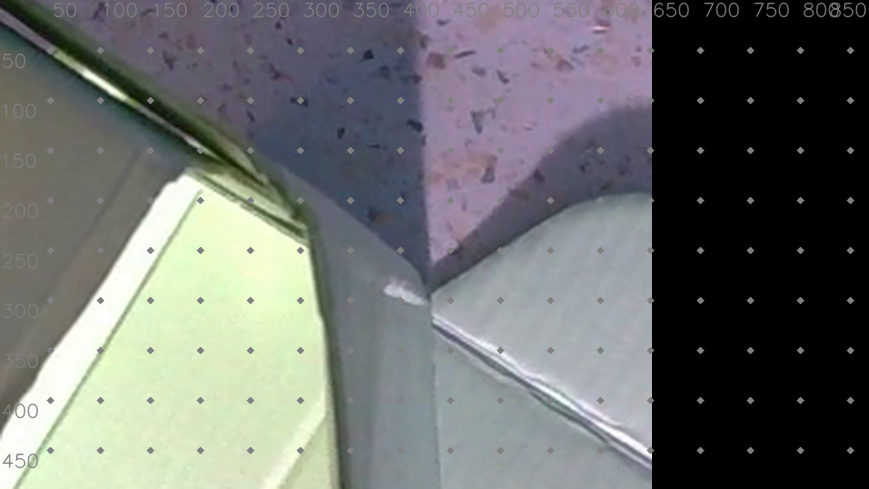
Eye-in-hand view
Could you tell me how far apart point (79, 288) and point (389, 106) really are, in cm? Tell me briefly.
Straight-line distance, point (79, 288) to point (389, 106): 6.0 cm.
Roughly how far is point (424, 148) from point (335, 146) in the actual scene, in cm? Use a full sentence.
The real-world distance between point (424, 148) and point (335, 146) is approximately 1.5 cm.
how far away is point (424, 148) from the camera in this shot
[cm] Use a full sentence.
The camera is separated from point (424, 148) by 16.1 cm.
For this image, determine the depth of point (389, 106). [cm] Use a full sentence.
Looking through the camera, point (389, 106) is about 16.3 cm away.
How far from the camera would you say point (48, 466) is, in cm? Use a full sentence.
Point (48, 466) sits 16.3 cm from the camera.
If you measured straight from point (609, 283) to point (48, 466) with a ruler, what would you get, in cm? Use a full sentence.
The distance of point (609, 283) from point (48, 466) is about 9.7 cm.
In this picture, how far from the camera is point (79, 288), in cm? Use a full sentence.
Measured from the camera, point (79, 288) is 16.2 cm away.
